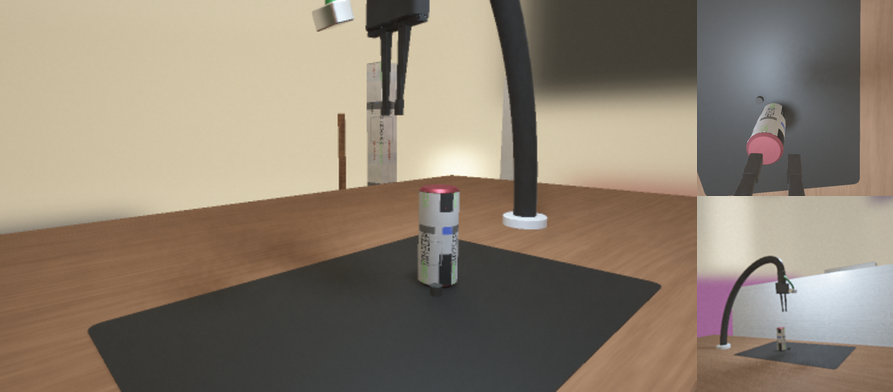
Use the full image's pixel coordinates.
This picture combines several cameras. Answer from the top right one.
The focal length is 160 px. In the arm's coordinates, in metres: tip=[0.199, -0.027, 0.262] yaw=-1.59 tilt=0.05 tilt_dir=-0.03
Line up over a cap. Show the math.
Cap: at (759, 100)
Where the gripper would land: (786, 87)
Offset right in the picture: about -0.054 m
Offset up in the picture: about -0.026 m
Picture right, in the arm's axes = (cos(yaw), sin(yaw)) = (cos(-1.59), sin(-1.59)) = (-0.019, -1.000)
Picture up, in the arm's axes = (-sin(yaw), cos(yaw)) = (1.000, -0.019)
Move = offset right * picture right + offset up * picture up = -0.054 * (-0.019, -1.000) + (-0.026) * (1.000, -0.019) = (-0.025, 0.054) m
Target = tip + move = (0.199, -0.027) + (-0.025, 0.054) = (0.174, 0.027) m
Length of the move = sqrt((-0.025)^2 + 0.054^2) = 0.060 m
Lined up before the move (within 0.02 m)? 0.060 >= 0.02, so no
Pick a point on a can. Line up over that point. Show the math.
Can: at (769, 134)
Where the gripper would land: (786, 87)
Offset right in the picture: about -0.018 m
Offset up in the picture: about -0.035 m
Picture right, in the arm's axes = (cos(yaw), sin(yaw)) = (cos(-1.59), sin(-1.59)) = (-0.019, -1.000)
Picture up, in the arm's axes = (-sin(yaw), cos(yaw)) = (1.000, -0.019)
Move = offset right * picture right + offset up * picture up = -0.018 * (-0.019, -1.000) + (-0.035) * (1.000, -0.019) = (-0.035, 0.019) m
Target = tip + move = (0.199, -0.027) + (-0.035, 0.019) = (0.164, -0.008) m
Length of the move = sqrt((-0.035)^2 + 0.019^2) = 0.040 m
Lined up before the move (within 0.02 m)? 0.040 >= 0.02, so no
